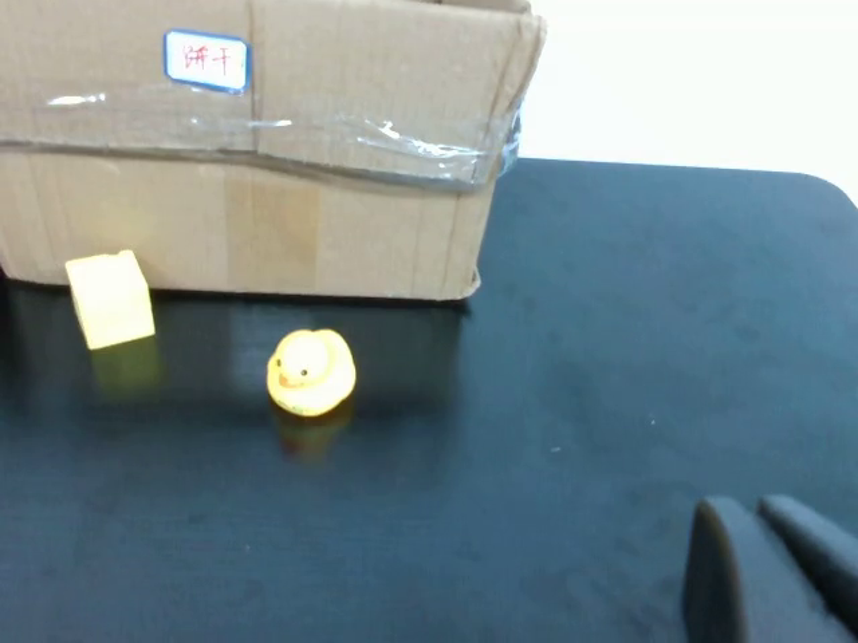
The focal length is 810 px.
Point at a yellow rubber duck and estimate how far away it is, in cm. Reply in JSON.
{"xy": [311, 365], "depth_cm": 41.3}
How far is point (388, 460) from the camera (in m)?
0.417
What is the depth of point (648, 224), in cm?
62.3
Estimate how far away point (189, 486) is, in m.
0.388
